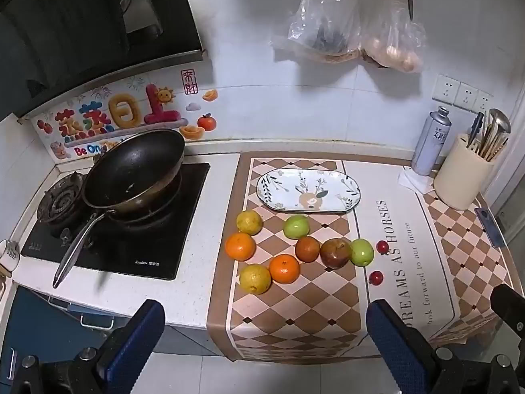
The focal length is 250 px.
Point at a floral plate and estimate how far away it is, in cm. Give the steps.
Pixel: (283, 189)
Endpoints: (256, 188), (360, 193)
Size in pixels = sqrt((360 - 256)^2 + (193 - 188)^2) = 104 px
Physical size: about 27.8 cm
Distance = focal length * physical size / size in pixels = 250 * 27.8 / 104 = 66.8 cm
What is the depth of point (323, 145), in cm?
74.0
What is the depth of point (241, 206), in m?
0.638
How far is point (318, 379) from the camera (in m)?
1.000
